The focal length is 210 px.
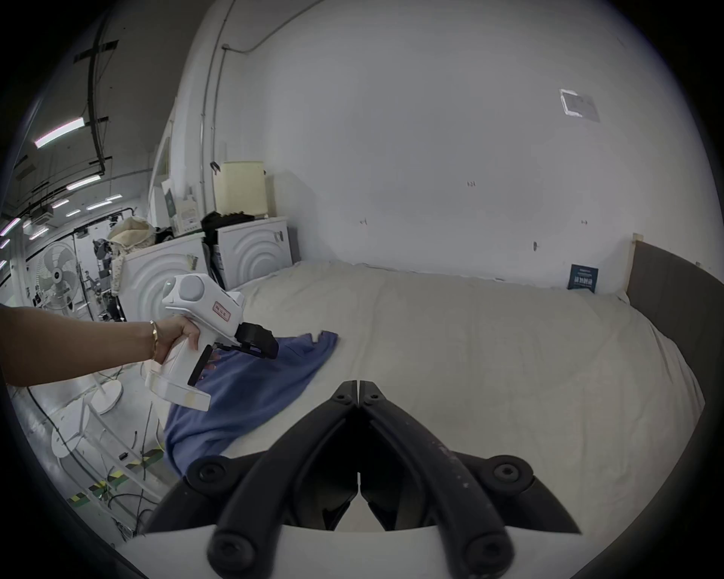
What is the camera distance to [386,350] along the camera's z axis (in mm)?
479

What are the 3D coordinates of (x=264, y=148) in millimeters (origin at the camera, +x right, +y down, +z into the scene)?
(-892, -1287, 1539)

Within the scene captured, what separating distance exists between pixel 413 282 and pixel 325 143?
1.11 metres

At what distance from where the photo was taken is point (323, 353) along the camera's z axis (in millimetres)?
467

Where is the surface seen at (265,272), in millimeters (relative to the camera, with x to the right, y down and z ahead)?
(-667, -123, 1375)

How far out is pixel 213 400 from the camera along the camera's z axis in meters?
0.30

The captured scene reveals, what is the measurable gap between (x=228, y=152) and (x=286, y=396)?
2.38m

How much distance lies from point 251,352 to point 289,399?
0.373 feet

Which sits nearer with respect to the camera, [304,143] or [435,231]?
[435,231]

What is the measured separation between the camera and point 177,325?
22.5cm

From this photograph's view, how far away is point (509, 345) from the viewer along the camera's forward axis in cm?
43.4

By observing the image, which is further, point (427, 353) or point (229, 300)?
point (427, 353)

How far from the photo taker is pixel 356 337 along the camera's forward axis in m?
0.54

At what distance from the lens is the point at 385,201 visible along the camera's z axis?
1157 millimetres

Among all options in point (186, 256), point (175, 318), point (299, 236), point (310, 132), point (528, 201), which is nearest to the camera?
point (175, 318)

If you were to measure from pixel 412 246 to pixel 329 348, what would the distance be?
0.85 m

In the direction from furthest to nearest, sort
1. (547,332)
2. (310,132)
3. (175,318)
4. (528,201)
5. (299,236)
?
(299,236)
(310,132)
(528,201)
(547,332)
(175,318)

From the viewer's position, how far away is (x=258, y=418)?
0.30 metres

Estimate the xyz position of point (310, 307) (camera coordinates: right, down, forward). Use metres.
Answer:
(-0.181, 0.059, 0.734)

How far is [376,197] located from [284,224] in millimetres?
714

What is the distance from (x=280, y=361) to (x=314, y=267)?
897mm

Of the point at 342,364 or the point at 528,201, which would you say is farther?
the point at 528,201

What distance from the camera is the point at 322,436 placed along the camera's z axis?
63mm
